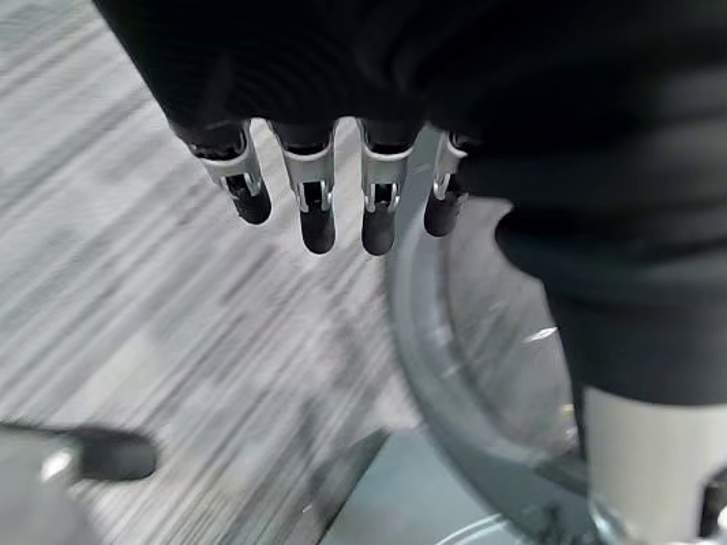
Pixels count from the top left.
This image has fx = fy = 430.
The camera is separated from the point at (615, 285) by 6.4 cm.
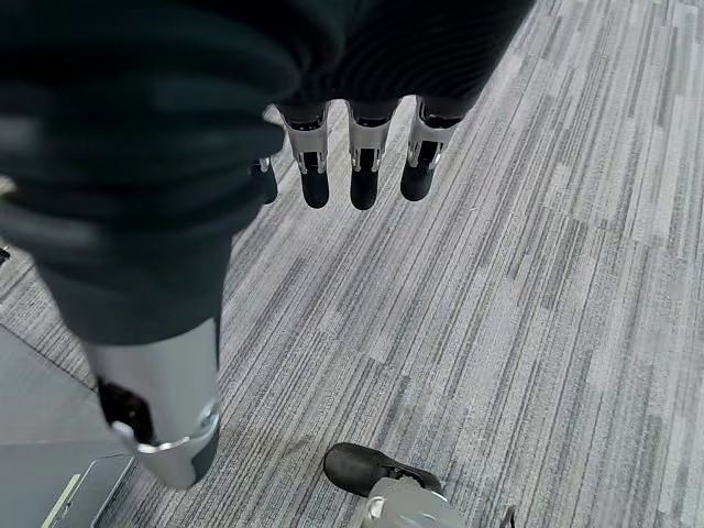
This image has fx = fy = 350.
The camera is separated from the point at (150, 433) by 7.1 cm.
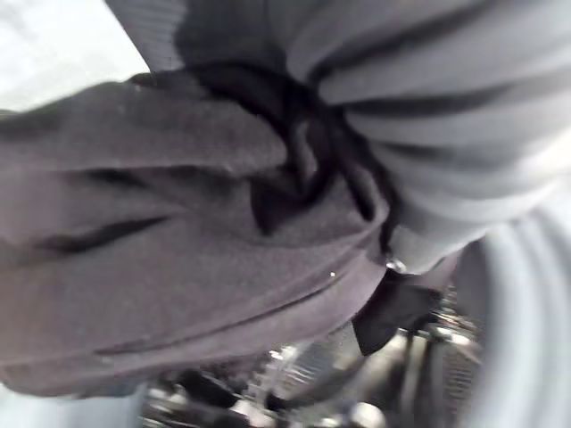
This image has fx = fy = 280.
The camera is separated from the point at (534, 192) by 4.7 cm.
